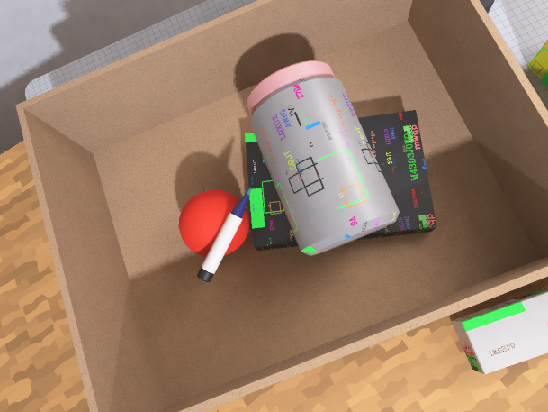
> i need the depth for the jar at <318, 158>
13.4 inches
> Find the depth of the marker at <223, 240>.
15.3 inches
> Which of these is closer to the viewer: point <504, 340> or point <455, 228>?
Point <504, 340>
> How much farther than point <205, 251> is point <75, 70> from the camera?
5.1 inches
